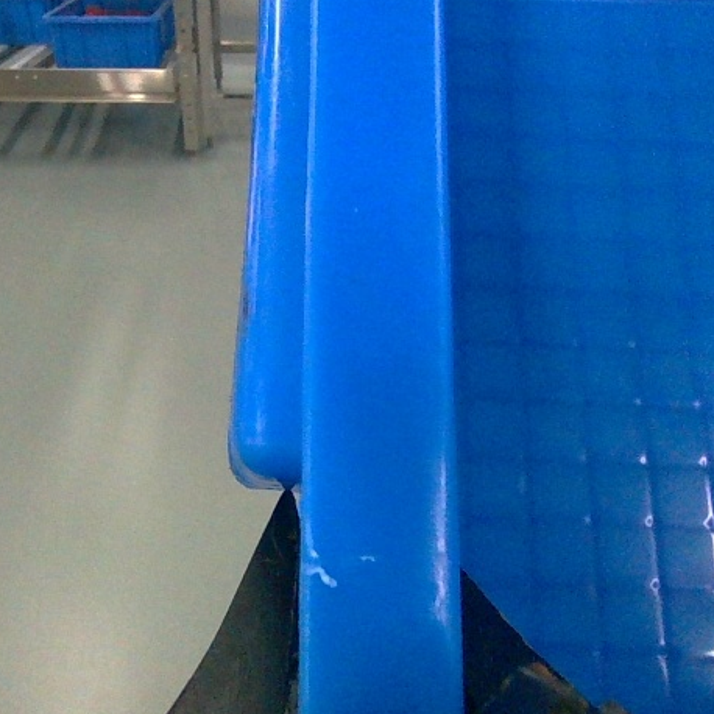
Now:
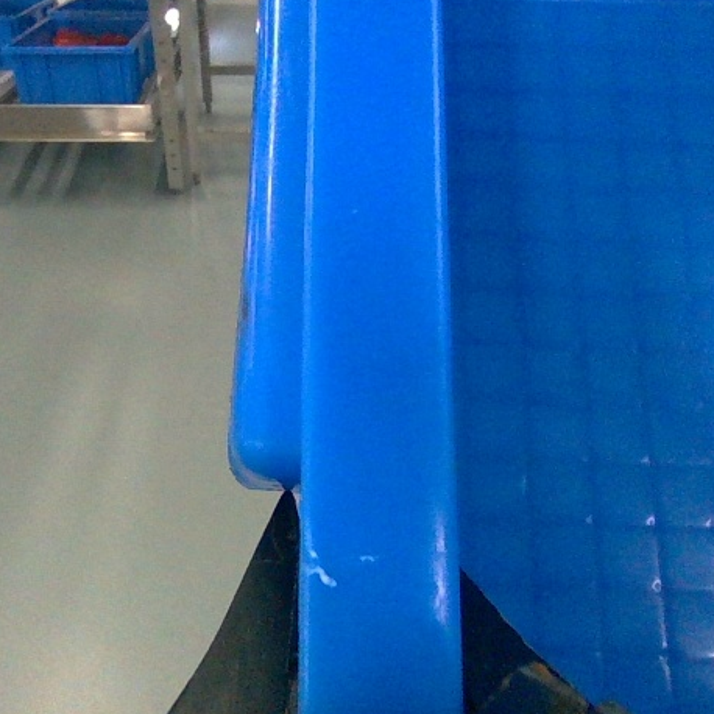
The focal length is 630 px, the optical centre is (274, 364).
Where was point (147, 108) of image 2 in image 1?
[167, 72]
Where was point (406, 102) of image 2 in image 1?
moved
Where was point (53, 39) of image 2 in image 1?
[84, 13]
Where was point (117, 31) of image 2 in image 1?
[141, 7]
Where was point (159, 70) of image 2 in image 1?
[179, 41]
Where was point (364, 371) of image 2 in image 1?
moved
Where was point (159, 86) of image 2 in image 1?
[179, 54]
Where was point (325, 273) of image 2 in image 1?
moved
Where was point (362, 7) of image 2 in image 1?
moved
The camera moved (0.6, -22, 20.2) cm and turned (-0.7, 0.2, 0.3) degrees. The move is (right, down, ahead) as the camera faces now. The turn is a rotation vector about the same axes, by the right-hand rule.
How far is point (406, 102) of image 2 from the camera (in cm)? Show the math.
Same point in image 1: it moved, so can't triangulate
Depth ≈ 6.9 cm
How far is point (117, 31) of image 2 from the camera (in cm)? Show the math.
Same point in image 1: (141, 7)
Lens distortion: small
Corrected for the turn = (141, 7) rotated by (0.7, -0.2, -0.3) degrees = (136, -3)
Disparity in y = -3 - 31 = -34 px
Pixels from centre = -3 - 364 = -367 px
Depth = (focal length * move down - pixels from centre * move ahead) / disparity = (630 * (-22) - (-367) * 20.2) / (-34) = (-13860 - (-7413.4)) / (-34) = -6446.6 / (-34) = 189.6 cm
